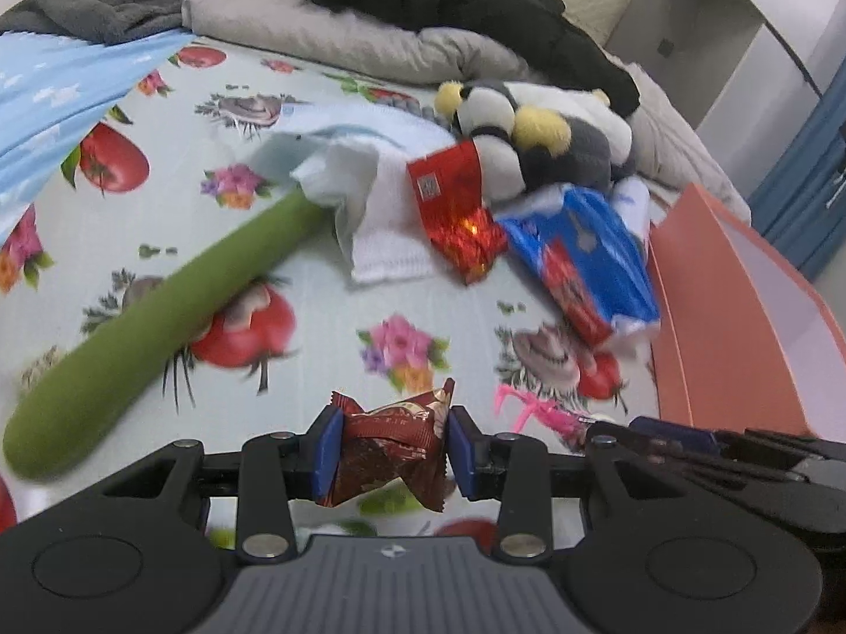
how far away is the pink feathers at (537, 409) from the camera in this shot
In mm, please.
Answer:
262 millimeters
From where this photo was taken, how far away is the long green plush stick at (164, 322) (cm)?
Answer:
19.0 centimeters
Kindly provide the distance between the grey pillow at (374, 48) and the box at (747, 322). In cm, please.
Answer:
54.0 centimeters
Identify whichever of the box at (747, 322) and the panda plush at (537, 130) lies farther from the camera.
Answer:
the panda plush
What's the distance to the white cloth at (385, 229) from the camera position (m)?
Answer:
0.286 meters
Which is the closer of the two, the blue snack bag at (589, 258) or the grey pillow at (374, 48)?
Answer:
the blue snack bag
